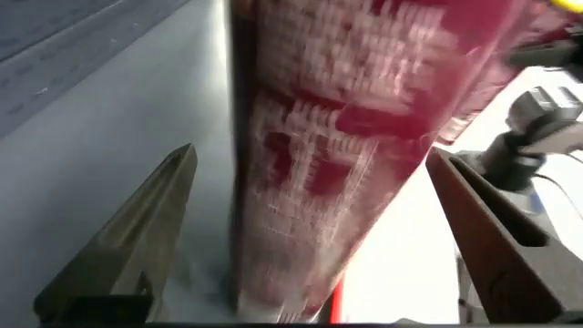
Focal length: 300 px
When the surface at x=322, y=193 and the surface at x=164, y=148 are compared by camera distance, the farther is the surface at x=164, y=148.
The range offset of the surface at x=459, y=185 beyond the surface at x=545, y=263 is 3 cm.
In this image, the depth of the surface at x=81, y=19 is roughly 31 cm.
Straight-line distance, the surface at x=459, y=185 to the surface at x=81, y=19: 38 cm.
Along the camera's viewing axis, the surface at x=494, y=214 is 9 cm out.
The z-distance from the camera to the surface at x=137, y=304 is 6 cm.
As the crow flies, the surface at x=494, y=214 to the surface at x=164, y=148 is 25 cm.
